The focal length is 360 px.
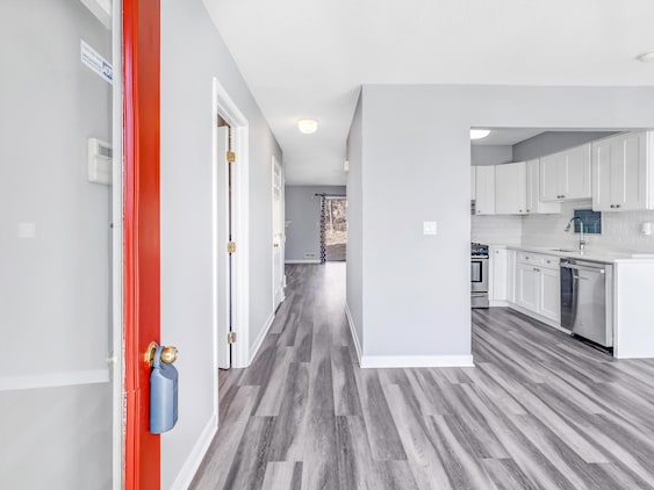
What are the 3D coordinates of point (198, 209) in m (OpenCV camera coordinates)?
(-0.69, -0.19, 1.95)

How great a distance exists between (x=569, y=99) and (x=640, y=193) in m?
1.19

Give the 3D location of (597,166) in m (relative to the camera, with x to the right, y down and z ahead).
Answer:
(2.98, -0.86, 3.83)

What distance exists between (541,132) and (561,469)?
4460mm

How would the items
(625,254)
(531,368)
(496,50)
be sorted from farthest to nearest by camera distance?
(625,254) → (531,368) → (496,50)

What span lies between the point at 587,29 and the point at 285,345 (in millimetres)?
3499

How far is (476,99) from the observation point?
3.12m

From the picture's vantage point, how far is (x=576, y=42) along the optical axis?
2.38m

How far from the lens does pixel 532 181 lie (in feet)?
16.1

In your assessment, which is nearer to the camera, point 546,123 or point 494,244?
point 546,123

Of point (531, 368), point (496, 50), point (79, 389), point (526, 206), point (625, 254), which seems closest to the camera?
point (79, 389)

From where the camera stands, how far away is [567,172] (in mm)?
4235

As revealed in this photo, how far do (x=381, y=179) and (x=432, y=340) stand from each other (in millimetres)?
1495

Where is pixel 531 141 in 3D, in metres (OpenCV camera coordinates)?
(3.00, -1.52, 5.14)

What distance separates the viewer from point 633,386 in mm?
2668

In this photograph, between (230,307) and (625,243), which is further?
(625,243)

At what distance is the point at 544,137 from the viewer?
4.83 m

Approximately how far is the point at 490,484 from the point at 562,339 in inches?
108

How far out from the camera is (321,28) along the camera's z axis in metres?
2.27

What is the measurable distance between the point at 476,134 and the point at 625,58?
1.79 metres

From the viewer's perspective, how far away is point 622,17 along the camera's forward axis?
6.88ft

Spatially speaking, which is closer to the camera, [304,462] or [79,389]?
[79,389]

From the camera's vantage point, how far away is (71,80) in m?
0.82
